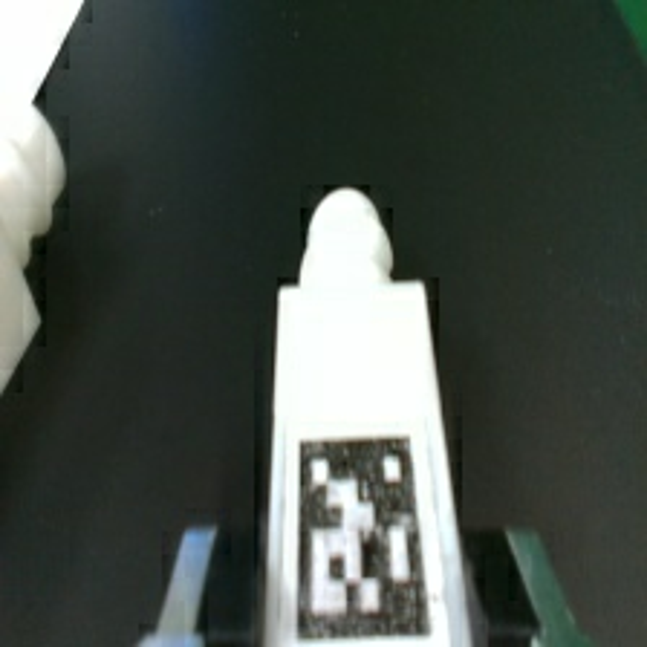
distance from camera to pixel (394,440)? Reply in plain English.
Estimated at 72 mm.
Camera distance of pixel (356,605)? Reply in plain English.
61 mm, roughly.
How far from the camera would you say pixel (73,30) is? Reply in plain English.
Depth: 208 mm.
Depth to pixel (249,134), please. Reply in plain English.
That's 172 mm.
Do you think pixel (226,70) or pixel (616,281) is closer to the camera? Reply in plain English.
Going with pixel (616,281).
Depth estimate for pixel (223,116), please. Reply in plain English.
Roughly 177 mm.
